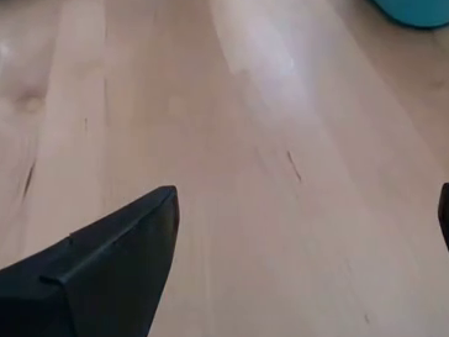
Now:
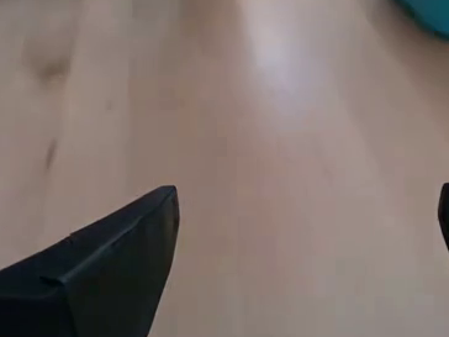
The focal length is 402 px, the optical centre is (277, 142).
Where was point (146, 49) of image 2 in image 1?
[120, 65]
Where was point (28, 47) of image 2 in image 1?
[7, 72]
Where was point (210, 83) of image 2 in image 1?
[183, 94]
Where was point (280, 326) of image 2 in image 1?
[256, 334]
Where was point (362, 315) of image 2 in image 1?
[336, 317]
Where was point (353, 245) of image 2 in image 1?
[326, 246]
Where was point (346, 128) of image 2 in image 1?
[317, 129]
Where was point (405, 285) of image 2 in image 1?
[378, 284]
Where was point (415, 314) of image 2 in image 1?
[388, 312]
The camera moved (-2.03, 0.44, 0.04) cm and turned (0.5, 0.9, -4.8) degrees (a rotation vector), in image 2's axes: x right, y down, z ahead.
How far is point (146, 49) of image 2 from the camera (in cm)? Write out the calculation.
In image 1: (120, 65)
Lens distortion: small
Corrected for the turn = (120, 65) rotated by (-0.5, -0.9, 4.8) degrees = (120, 55)
Shift in x = 120 - 146 = -26 px
Pixels from centre = 120 - 277 = -157 px
Depth = (focal length * move right - pixels from centre * move ahead) / shift = (402 * (-2.03) - (-157) * 0.04) / (-26) = (-816.06 - (-6.28)) / (-26) = -809.78 / (-26) = 31.1 cm
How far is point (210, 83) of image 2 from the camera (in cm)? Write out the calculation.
In image 1: (183, 94)
Lens distortion: small
Corrected for the turn = (183, 94) rotated by (-0.5, -0.9, 4.8) degrees = (181, 89)
Shift in x = 181 - 210 = -29 px
Pixels from centre = 181 - 277 = -96 px
Depth = (focal length * move right - pixels from centre * move ahead) / shift = (402 * (-2.03) - (-96) * 0.04) / (-29) = (-816.06 - (-3.84)) / (-29) = -812.22 / (-29) = 28.0 cm
